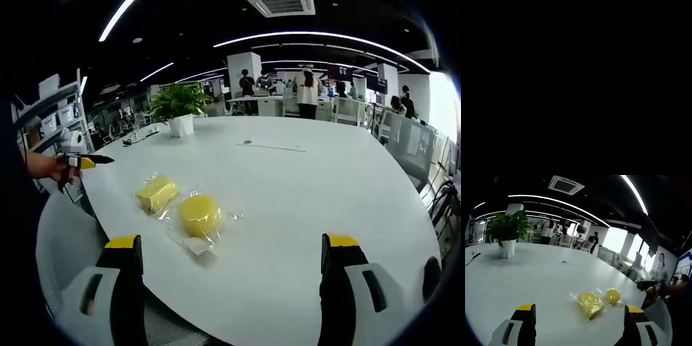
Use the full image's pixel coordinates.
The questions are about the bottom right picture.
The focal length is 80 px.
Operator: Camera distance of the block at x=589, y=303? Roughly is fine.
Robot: Around 0.23 meters
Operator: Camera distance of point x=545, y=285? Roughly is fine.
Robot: Around 0.30 meters
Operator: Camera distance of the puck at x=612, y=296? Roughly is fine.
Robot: Around 0.31 meters
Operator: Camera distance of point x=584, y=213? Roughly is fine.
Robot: Around 5.16 meters
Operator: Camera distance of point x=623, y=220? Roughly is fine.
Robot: Around 3.68 meters
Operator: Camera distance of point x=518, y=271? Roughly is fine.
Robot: Around 0.31 meters
